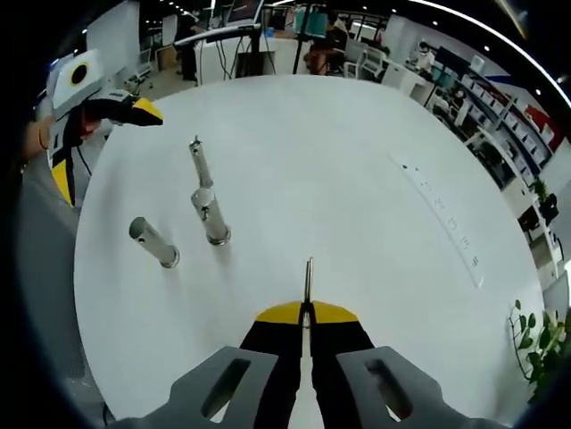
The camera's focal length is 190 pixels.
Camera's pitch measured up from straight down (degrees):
33
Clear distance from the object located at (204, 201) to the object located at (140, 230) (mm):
37
